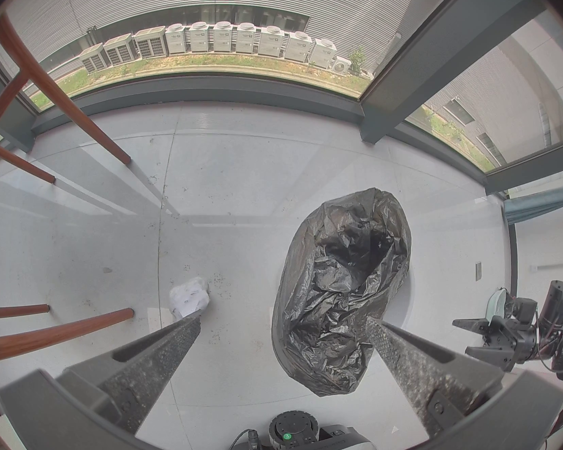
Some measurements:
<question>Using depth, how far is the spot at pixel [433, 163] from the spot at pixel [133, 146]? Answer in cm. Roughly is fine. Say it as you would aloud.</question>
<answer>one hundred twenty-seven centimetres</answer>
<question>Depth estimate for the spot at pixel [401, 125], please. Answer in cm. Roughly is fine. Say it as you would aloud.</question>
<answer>sixty-four centimetres</answer>
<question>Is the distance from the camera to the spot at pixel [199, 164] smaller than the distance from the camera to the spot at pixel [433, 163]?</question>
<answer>yes</answer>
